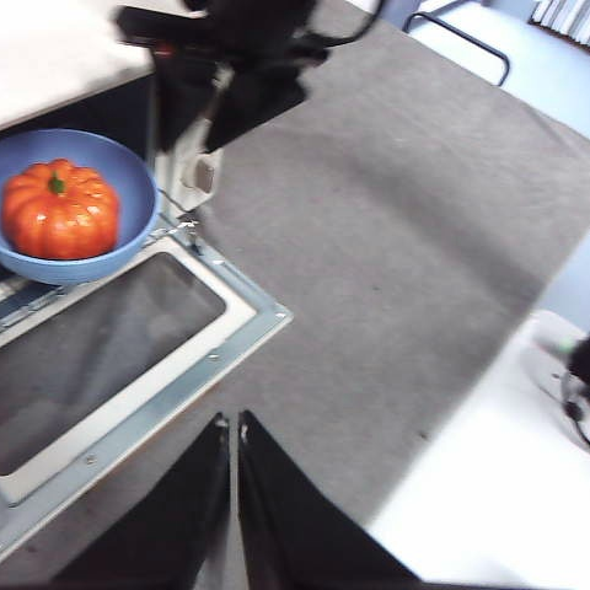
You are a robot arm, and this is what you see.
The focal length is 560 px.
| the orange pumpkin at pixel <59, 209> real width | 80mm |
